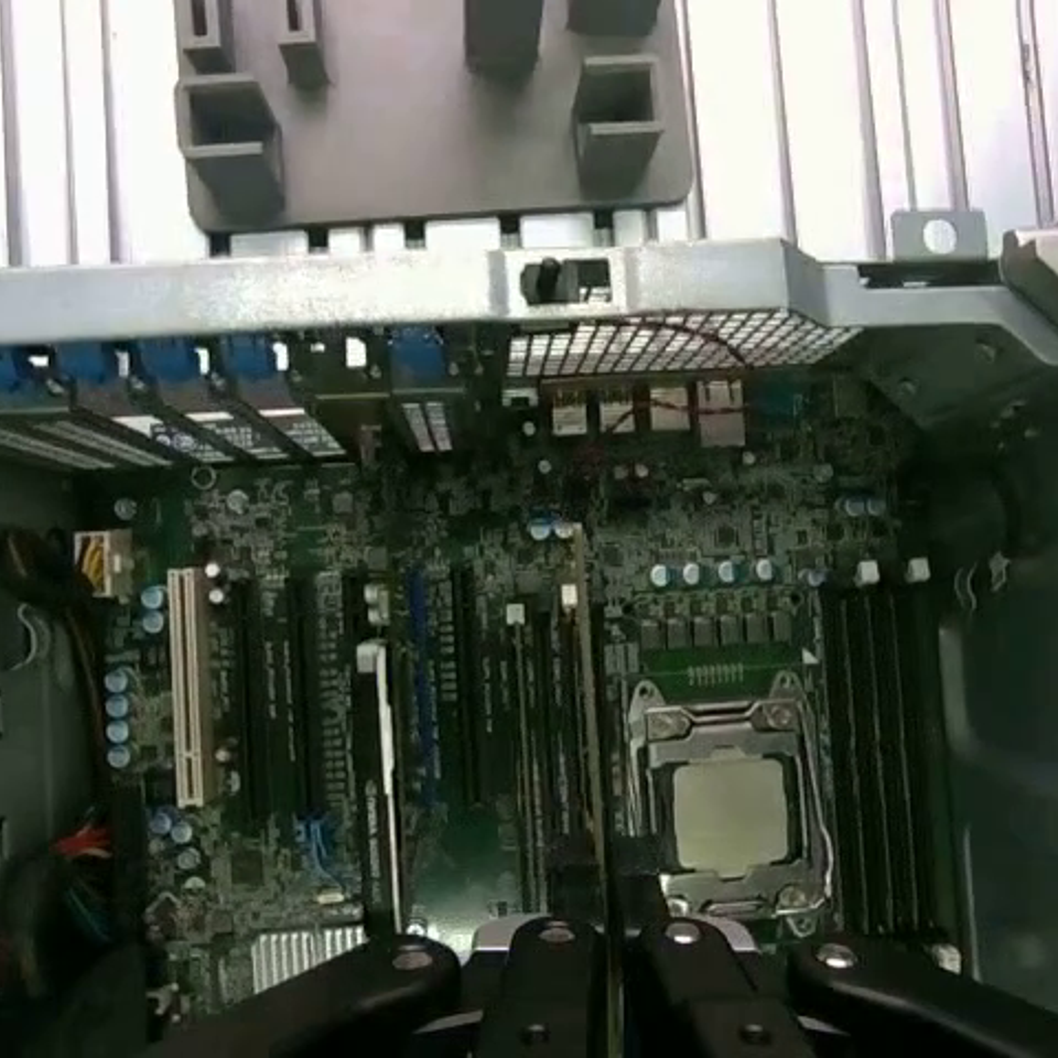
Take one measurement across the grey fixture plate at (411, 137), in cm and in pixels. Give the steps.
True span ≈ 20.2 cm
Edge pixels: (177, 117), (684, 107)
Apparent span = √((684 − 177)² + (117 − 107)²) = 507 px
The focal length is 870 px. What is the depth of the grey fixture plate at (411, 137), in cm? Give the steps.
Distance = focal length × true span ÷ apparent span = 870 × 20.2 ÷ 507 = 34.7 cm
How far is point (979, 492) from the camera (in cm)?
31.3
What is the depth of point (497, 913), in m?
0.328
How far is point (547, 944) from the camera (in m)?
0.108
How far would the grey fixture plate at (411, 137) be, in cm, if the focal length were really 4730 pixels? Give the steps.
Distance = focal length × true span ÷ apparent span = 4730 × 20.2 ÷ 507 = 188.5 cm
